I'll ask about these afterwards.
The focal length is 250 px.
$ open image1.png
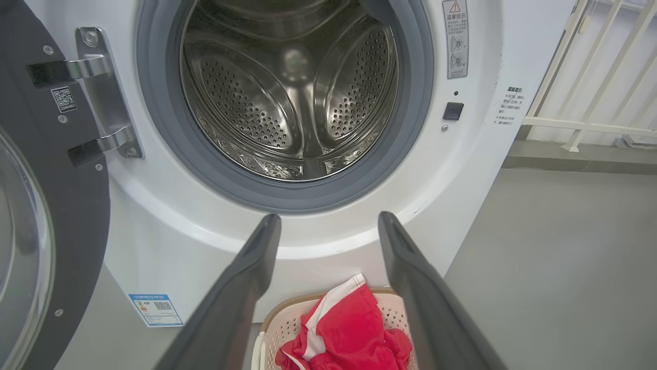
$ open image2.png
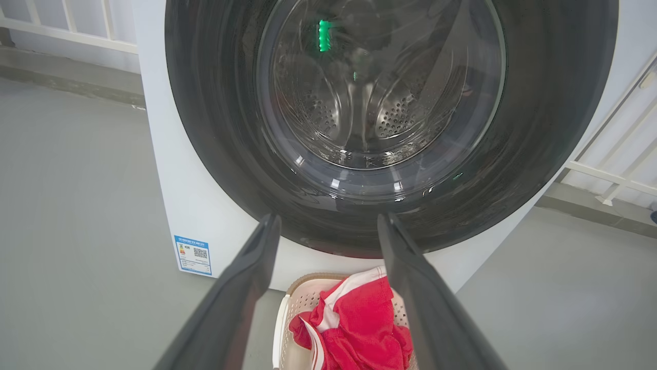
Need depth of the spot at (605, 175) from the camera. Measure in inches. 49.6 inches
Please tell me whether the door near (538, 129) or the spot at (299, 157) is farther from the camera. The spot at (299, 157)
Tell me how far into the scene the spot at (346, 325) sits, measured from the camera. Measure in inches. 17.1 inches
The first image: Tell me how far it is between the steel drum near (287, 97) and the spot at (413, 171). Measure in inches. 15.5 inches
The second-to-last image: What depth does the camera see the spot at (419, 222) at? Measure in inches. 16.0 inches
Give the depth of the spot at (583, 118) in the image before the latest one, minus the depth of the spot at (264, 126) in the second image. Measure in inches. 36.7 inches
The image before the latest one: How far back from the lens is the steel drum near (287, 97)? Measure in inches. 24.9 inches
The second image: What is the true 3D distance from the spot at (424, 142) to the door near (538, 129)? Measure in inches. 5.4 inches
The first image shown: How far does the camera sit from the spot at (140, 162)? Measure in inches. 12.8 inches
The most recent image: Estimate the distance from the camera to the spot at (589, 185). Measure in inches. 54.0 inches
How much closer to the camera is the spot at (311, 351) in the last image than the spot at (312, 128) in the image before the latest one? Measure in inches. 9.3 inches
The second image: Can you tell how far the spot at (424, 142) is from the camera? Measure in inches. 15.0 inches
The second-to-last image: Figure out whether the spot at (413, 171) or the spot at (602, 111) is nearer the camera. The spot at (413, 171)
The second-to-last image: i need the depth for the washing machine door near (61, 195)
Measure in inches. 9.0 inches
